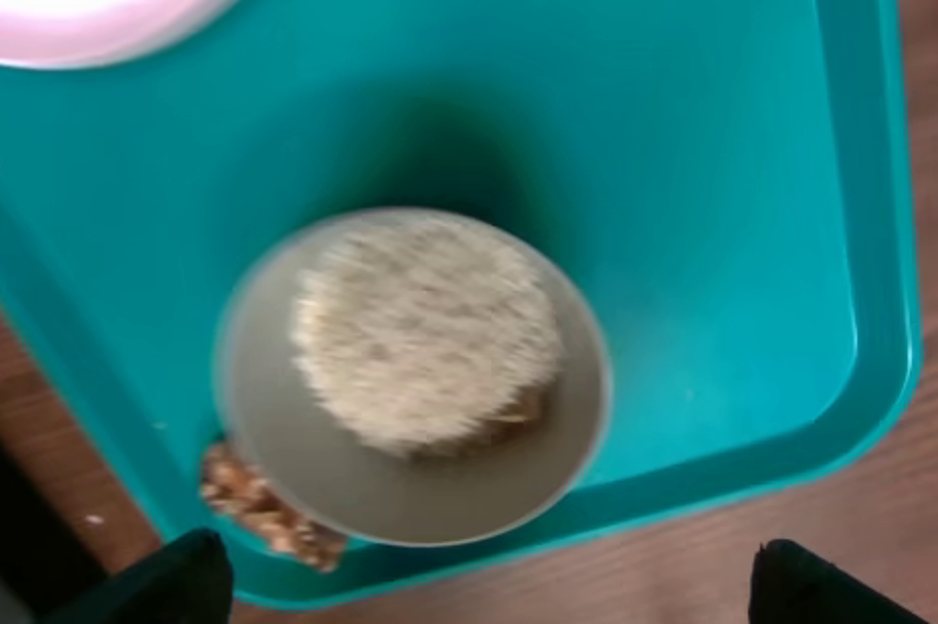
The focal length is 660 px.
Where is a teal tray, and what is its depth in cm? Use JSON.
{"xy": [714, 211], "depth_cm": 22.6}
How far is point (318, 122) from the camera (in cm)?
21.6
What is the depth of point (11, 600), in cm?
25.8
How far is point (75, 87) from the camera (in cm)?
21.2
